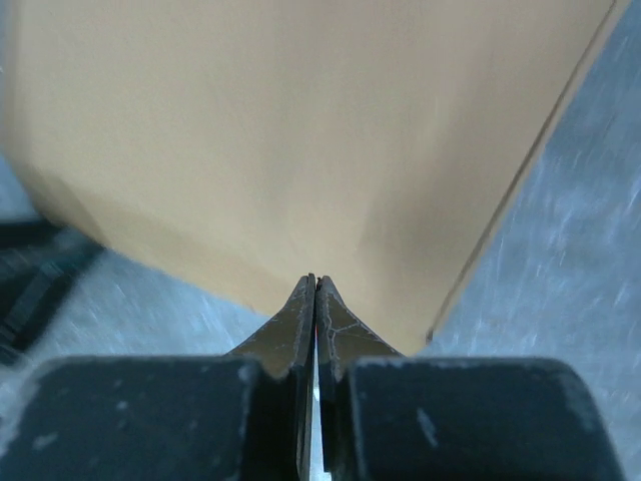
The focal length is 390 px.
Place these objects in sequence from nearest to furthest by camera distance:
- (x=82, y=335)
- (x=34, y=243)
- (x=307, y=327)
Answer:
(x=307, y=327) < (x=34, y=243) < (x=82, y=335)

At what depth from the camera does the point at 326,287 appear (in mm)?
130

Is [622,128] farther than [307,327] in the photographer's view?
Yes

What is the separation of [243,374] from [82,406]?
0.043ft

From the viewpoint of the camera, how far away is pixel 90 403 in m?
0.032

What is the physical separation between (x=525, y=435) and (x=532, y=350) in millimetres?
271

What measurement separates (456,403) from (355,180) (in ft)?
0.684

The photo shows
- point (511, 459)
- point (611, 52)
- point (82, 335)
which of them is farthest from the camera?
point (82, 335)

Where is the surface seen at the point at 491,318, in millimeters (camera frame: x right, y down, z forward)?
(114, 51, 260)

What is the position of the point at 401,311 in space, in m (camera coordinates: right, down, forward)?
(0.053, 0.046, 0.258)

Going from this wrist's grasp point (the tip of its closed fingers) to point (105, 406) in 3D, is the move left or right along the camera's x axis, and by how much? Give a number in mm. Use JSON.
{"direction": "left", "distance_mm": 16}

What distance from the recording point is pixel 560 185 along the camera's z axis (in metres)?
0.229

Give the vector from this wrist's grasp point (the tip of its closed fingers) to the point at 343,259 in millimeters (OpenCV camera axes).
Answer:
(16, -6, 102)

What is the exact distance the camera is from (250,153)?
0.784ft

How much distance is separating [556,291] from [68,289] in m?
0.313

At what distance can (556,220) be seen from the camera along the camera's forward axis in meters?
0.235

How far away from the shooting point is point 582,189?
22.7 cm

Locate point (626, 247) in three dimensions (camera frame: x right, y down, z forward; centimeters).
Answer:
(18.4, 0.3, 23.3)

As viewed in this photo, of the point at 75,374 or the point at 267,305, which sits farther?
the point at 267,305

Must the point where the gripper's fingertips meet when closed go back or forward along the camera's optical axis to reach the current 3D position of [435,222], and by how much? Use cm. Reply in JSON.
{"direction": "forward", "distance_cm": 8.6}

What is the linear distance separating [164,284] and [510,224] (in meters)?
0.244

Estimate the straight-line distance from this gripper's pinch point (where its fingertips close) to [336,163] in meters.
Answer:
0.105

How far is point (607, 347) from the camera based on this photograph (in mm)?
254

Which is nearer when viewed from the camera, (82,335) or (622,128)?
(622,128)

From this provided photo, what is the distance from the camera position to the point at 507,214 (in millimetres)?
236

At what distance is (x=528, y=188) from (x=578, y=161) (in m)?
0.030

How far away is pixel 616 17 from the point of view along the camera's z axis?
0.197 meters
